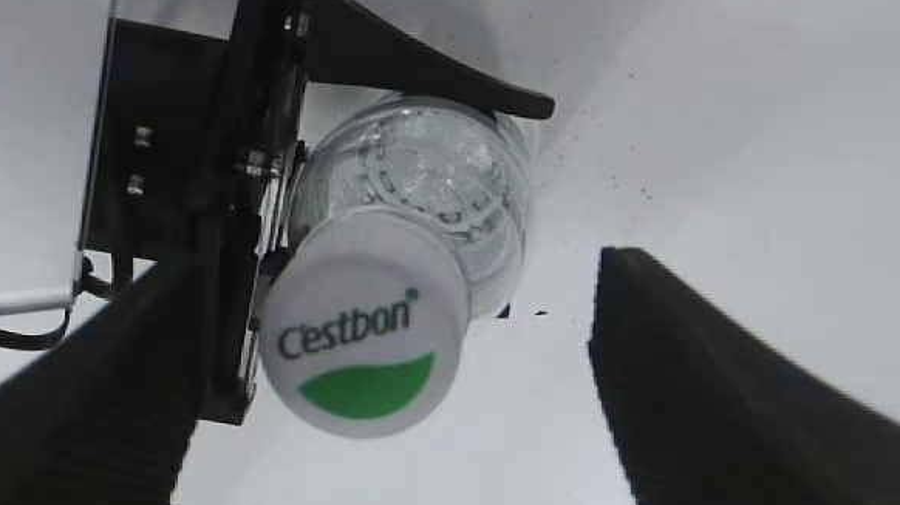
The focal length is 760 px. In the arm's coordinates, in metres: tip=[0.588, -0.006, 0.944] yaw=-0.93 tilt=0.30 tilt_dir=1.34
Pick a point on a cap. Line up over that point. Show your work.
Cap: at (367, 342)
Spot straight below the gripper: (401, 310)
Gap right in the picture ≈ -0.004 m
Gap up in the picture ≈ -0.002 m
Picture right, in the arm's axes = (cos(yaw), sin(yaw)) = (cos(-0.93), sin(-0.93)) = (0.598, -0.802)
Picture up, in the arm's axes = (-sin(yaw), cos(yaw)) = (0.802, 0.598)
Move = gap right × picture right + gap up × picture up = -0.004 × (0.598, -0.802) + (-0.002) × (0.802, 0.598) = (-0.004, 0.002) m
Target = tip + move = (0.588, -0.006) + (-0.004, 0.002) = (0.584, -0.004) m
Length of the move = √((-0.004)² + 0.002²) = 0.004 m
Lined up before moving (within 0.02 m)? 0.004 < 0.02, so yes
